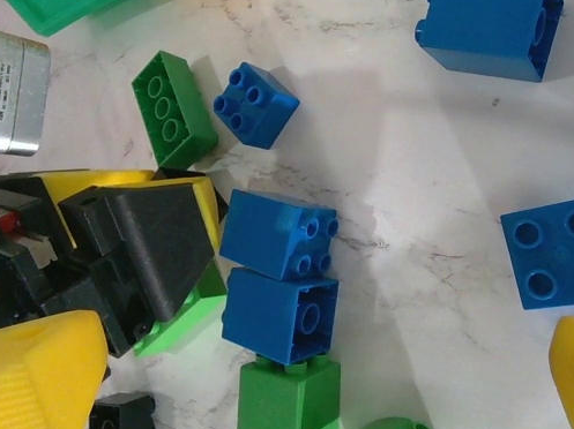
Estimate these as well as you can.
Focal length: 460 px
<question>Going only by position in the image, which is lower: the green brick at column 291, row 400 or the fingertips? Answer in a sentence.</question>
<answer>The green brick at column 291, row 400 is lower in the image.</answer>
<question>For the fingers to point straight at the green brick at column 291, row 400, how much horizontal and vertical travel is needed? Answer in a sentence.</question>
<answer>Move the gripper 1.4 centimetres to the left and 8.7 centimetres down.</answer>
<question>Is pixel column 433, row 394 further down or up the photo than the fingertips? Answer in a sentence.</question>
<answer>Pixel column 433, row 394 is further down in the photo.</answer>
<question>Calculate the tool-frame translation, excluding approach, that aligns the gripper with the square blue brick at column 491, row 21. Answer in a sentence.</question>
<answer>The sideways and vertical offset from the gripper's axis to the square blue brick at column 491, row 21 is 5.4 centimetres to the right and 5.2 centimetres up.</answer>
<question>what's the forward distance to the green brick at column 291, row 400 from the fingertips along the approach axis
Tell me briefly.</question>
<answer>5.2 centimetres from the fingertips.</answer>
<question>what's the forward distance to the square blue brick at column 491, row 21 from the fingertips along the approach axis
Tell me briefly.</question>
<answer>8.8 centimetres in the pointing direction.</answer>
